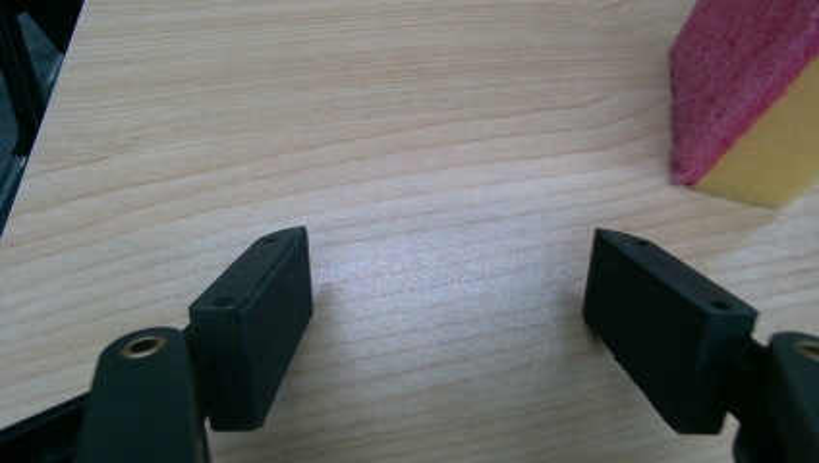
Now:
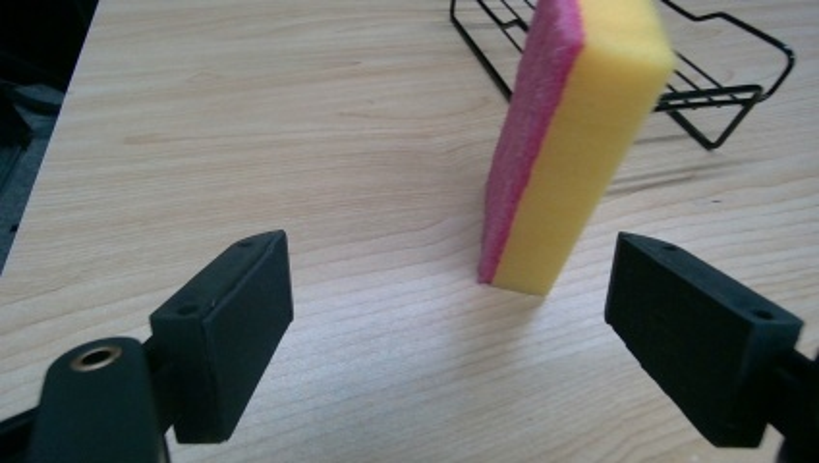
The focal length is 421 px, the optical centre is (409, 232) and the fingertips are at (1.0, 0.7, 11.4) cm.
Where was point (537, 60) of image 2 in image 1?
out of view
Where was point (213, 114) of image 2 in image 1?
out of view
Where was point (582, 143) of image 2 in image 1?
out of view
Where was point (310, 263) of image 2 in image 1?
[425, 143]
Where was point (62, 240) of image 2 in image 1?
[107, 99]
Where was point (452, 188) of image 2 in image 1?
[619, 54]
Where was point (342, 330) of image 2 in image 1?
[477, 237]
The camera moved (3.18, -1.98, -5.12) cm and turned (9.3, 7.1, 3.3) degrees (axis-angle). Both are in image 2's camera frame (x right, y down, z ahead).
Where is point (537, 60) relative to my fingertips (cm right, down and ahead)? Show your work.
In image 1: out of view, so can't triangulate
Depth ≈ 12.5 cm
Right of the camera = (x - centre x) * depth / focal length = (537 - 409) * 12.5 / 421 = 3.8 cm
Down from the camera = (y - centre y) * depth / focal length = (60 - 232) * 12.5 / 421 = -5.1 cm
From the fingertips = (right, down, depth) - fingertips = (3.8, -5.1, 12.5) - (1.0, 0.7, 11.4) = (2.8, -5.8, 1.1) cm
Between the fingers? no
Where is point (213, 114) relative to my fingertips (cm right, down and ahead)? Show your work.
In image 1: out of view, so can't triangulate
Depth ≈ 24.6 cm
Right of the camera = (x - centre x) * depth / focal length = (213 - 409) * 24.6 / 421 = -11.5 cm
Down from the camera = (y - centre y) * depth / focal length = (114 - 232) * 24.6 / 421 = -6.9 cm
From the fingertips = (right, down, depth) - fingertips = (-11.5, -6.9, 24.6) - (1.0, 0.7, 11.4) = (-12.5, -7.6, 13.2) cm
Between the fingers? no
